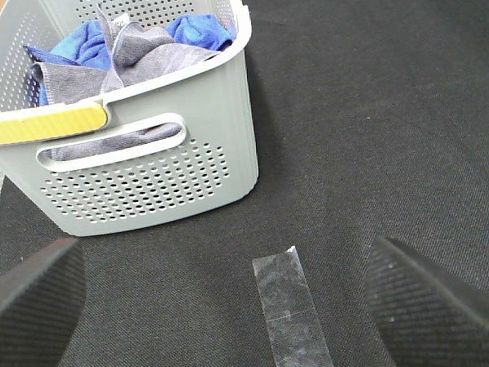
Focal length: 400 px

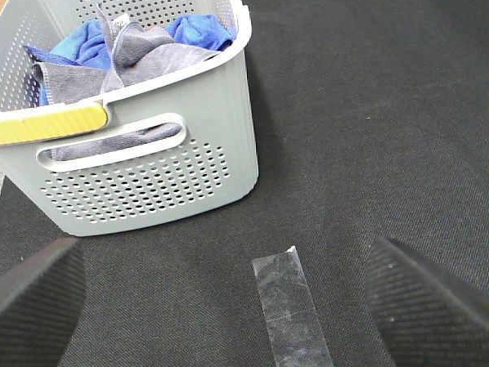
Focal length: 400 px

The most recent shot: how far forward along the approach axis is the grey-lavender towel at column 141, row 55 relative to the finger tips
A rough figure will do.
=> Something like 15 inches.
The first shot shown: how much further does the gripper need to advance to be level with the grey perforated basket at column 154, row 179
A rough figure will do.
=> About 9 inches.
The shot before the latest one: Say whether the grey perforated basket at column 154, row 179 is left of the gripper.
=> yes
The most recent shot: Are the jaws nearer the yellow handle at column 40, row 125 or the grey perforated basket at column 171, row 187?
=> Nearer: the yellow handle
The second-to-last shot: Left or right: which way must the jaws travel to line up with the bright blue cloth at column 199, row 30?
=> Left, I think.
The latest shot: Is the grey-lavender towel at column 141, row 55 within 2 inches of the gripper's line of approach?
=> no
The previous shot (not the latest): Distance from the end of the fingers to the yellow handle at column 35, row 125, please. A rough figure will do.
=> About 9 inches.
